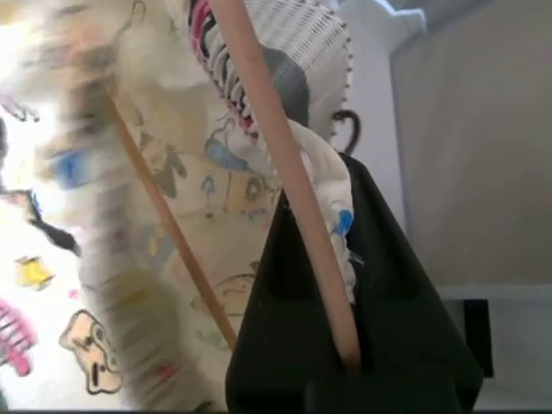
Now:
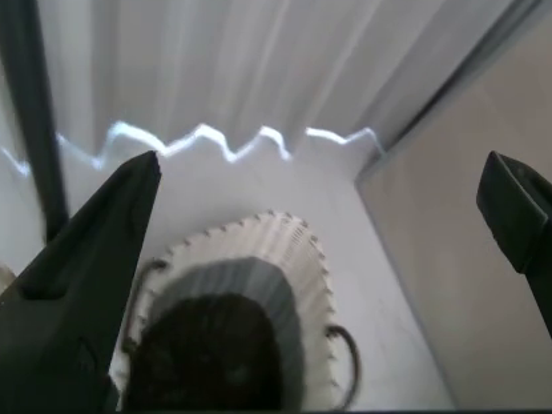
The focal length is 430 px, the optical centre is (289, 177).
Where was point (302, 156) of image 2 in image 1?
[349, 12]
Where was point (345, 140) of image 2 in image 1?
[394, 12]
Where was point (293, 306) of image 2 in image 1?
[305, 108]
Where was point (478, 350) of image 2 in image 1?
[449, 225]
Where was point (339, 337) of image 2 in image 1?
[344, 123]
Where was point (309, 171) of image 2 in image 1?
[351, 27]
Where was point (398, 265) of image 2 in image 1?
[403, 139]
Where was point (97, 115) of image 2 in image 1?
out of view
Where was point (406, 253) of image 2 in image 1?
[415, 129]
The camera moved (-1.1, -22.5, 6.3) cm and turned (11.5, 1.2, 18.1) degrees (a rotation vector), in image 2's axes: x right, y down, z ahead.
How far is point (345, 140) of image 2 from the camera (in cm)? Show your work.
Same point in image 1: (394, 12)
Lens distortion: small
Without the rotation = (394, 12) rotated by (-11.5, -1.2, -18.1) degrees = (339, 83)
Disparity in y = 83 - 140 = -57 px
Pixels from centre = 83 - 177 = -94 px
Depth = (focal length × move down - pixels from centre × move ahead) / disparity = (430 × (-22.5) - (-94) × 6.3) / (-57) = (-9675 - (-592.2)) / (-57) = -9082.8 / (-57) = 159.3 cm
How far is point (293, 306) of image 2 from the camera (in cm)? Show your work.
Same point in image 1: (305, 108)
Lens distortion: small
Without the rotation = (305, 108) rotated by (-11.5, -1.2, -18.1) degrees = (287, 193)
Disparity in y = 193 - 306 = -113 px
Pixels from centre = 193 - 177 = 16 px
Depth = (focal length × move down - pixels from centre × move ahead) / disparity = (430 × (-22.5) - 16 × 6.3) / (-113) = (-9675 - 100.8) / (-113) = -9775.8 / (-113) = 86.5 cm
